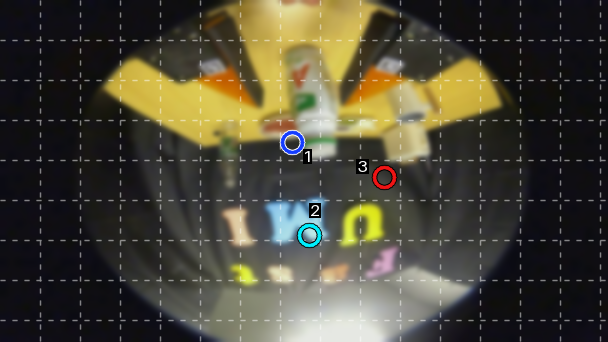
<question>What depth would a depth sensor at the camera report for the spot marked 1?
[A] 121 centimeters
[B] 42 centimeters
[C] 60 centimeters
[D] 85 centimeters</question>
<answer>D</answer>
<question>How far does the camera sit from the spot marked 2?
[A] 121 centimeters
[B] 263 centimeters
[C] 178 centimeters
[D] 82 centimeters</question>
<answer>D</answer>
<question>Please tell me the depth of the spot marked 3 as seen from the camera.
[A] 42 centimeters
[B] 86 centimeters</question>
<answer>B</answer>
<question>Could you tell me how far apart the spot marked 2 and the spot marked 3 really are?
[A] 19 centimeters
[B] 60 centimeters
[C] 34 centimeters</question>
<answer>B</answer>
